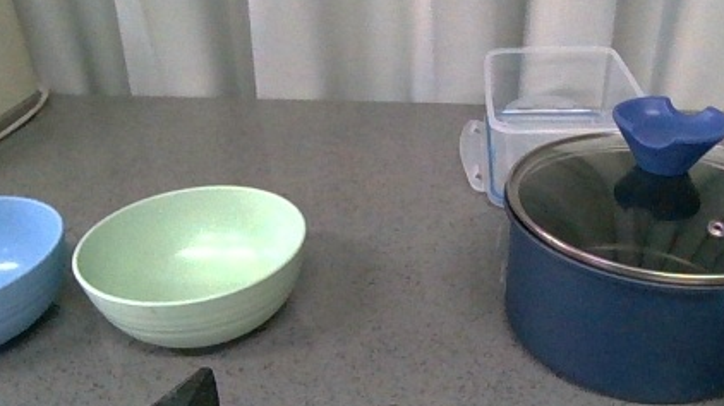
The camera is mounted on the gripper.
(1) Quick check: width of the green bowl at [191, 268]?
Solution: 125 mm.
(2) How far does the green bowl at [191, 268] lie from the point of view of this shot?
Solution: 461 mm.
